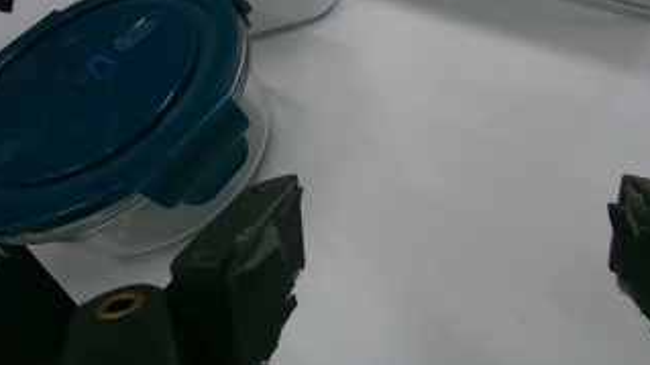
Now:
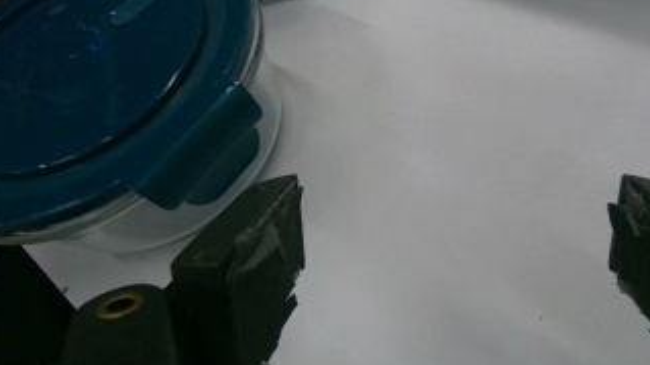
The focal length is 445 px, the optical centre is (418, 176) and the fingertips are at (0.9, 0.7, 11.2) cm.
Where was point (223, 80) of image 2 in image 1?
[214, 95]
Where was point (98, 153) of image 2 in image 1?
[103, 163]
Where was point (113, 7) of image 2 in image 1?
[117, 36]
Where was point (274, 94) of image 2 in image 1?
[262, 109]
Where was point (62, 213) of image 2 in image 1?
[70, 214]
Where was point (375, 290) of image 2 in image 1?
[371, 294]
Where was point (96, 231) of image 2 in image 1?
[100, 233]
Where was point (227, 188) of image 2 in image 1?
[218, 192]
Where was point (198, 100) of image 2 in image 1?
[193, 113]
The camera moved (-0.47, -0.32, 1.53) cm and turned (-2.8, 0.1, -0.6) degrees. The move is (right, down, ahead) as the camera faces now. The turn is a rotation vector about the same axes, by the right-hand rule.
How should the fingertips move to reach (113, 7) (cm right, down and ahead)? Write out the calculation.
In image 1: (117, 36)
Lens distortion: small
Without the rotation = (117, 36) rotated by (2.8, -0.1, 0.6) degrees = (112, 8)
Disparity in x = 112 - 113 = -1 px, too small to triangulate
Depth by eye ≈ 19.1 cm
Right of the camera ≈ -13.3 cm
Down from the camera ≈ -7.4 cm
Offset = (right, down, depth) - fingertips = (-13.3, -7.4, 19.1) - (0.9, 0.7, 11.2) = (-14.2, -8.1, 7.9) cm
Between the fingers? no
